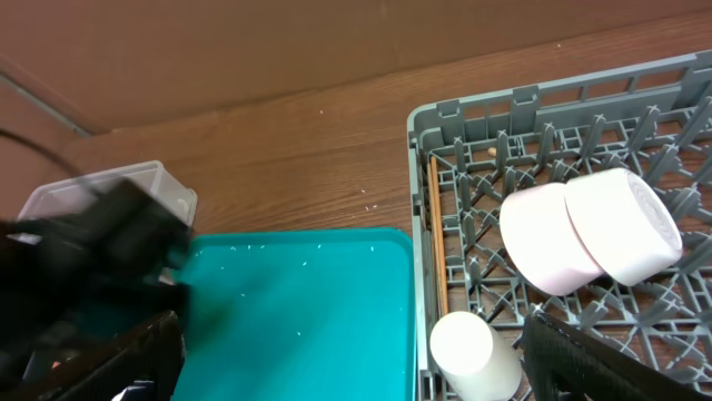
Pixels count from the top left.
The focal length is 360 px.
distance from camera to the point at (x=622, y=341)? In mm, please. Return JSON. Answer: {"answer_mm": 368}
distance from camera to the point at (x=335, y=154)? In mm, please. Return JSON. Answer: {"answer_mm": 632}
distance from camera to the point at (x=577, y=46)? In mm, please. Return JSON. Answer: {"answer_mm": 576}
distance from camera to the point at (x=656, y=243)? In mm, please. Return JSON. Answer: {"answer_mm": 316}
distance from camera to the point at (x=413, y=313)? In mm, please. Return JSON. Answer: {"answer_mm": 455}
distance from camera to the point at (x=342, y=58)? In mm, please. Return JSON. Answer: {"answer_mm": 666}
